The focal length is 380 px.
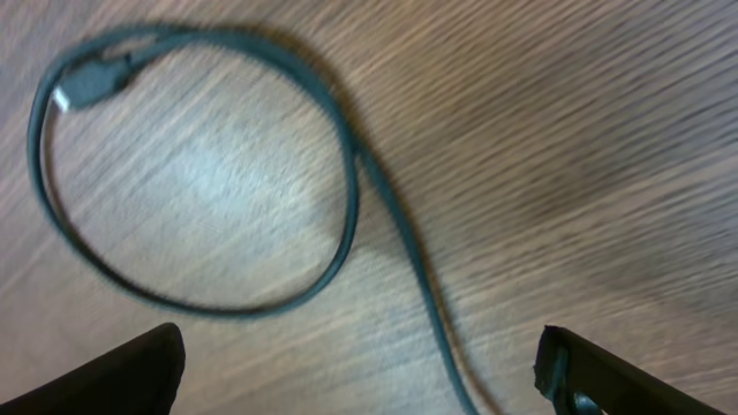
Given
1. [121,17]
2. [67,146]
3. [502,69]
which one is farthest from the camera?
[67,146]

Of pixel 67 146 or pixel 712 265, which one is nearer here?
pixel 712 265

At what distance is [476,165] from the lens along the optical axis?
0.392 ft

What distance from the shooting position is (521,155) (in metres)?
0.115

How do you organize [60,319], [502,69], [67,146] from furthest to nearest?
1. [60,319]
2. [67,146]
3. [502,69]

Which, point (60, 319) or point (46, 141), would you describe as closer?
point (46, 141)

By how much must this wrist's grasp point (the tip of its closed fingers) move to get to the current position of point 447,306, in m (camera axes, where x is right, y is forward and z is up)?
(0.031, 0.043, -0.002)

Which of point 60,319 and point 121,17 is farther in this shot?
point 60,319

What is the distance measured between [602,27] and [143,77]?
0.149 m

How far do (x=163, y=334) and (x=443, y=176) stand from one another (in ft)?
0.296

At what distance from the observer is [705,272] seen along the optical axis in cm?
11.5

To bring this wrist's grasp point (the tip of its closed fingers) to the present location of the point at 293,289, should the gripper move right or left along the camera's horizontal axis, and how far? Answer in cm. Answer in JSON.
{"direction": "left", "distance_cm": 2.9}

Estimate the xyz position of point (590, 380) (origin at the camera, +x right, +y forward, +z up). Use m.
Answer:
(0.046, 0.075, -0.035)

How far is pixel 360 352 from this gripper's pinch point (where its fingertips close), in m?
0.064

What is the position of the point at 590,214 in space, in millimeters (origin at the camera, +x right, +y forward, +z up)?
(71, 117, -3)

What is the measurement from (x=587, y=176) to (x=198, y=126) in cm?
13.2

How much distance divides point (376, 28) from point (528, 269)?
0.093 metres

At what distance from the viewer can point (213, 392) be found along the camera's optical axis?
0.593ft

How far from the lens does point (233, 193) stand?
142 millimetres

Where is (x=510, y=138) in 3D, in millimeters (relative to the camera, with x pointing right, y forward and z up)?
(45, 115, 21)

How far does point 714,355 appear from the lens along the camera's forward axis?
12.3 centimetres

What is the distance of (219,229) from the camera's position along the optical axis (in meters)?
0.149

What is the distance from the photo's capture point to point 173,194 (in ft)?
0.486

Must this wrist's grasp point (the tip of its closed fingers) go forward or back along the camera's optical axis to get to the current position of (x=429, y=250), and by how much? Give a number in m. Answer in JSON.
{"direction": "forward", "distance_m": 0.038}

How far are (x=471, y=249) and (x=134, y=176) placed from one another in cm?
13.4

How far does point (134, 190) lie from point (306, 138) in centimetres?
7.9

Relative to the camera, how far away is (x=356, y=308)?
0.147 meters
